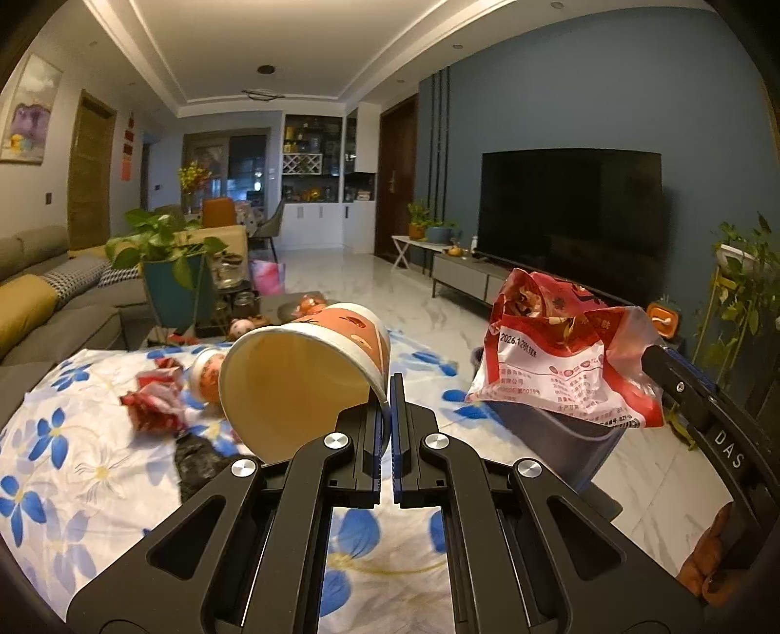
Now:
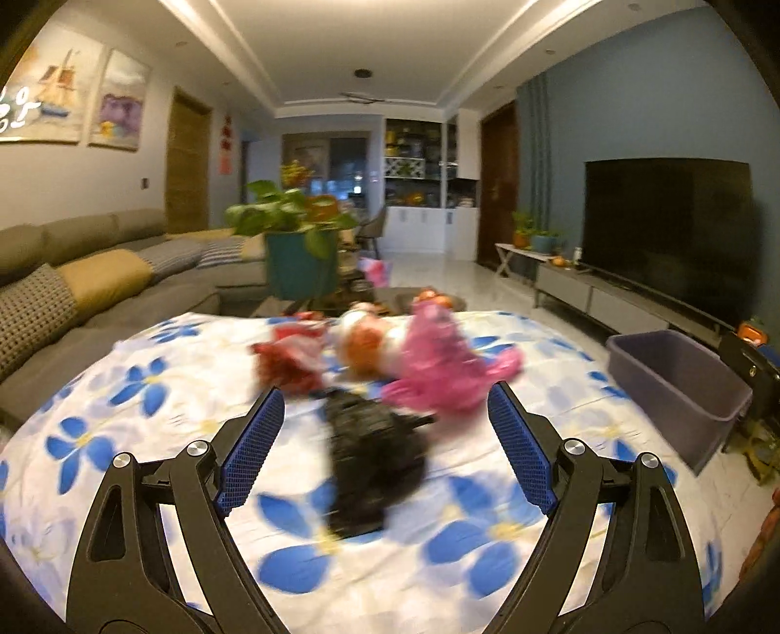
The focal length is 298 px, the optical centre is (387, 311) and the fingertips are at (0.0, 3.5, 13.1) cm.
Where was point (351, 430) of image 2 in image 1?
[188, 477]
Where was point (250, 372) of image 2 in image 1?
[127, 417]
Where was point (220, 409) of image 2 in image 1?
[108, 455]
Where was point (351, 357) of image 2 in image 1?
[205, 396]
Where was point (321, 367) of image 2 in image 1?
[179, 410]
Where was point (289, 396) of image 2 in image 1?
[158, 438]
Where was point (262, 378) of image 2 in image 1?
[134, 424]
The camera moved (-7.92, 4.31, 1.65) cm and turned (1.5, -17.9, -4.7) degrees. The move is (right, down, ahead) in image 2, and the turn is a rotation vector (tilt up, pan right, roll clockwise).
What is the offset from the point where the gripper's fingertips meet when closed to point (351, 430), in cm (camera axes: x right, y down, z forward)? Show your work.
Match in image 1: (188, 477)
Lens distortion: too large to triangulate
Depth ~ 18.1 cm
Right of the camera ~ -2.3 cm
Down from the camera ~ 7.7 cm
From the fingertips = (right, down, depth) - fingertips = (-2.3, 7.7, 18.1) - (0.0, 3.5, 13.1) = (-2.3, 4.2, 5.0) cm
Between the fingers? no
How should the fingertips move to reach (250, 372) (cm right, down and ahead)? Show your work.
Match in image 1: (127, 417)
Lens distortion: too large to triangulate
Depth ~ 31.7 cm
Right of the camera ~ -16.0 cm
Down from the camera ~ 7.1 cm
From the fingertips = (right, down, depth) - fingertips = (-16.0, 7.1, 31.7) - (0.0, 3.5, 13.1) = (-16.0, 3.6, 18.6) cm
Between the fingers? no
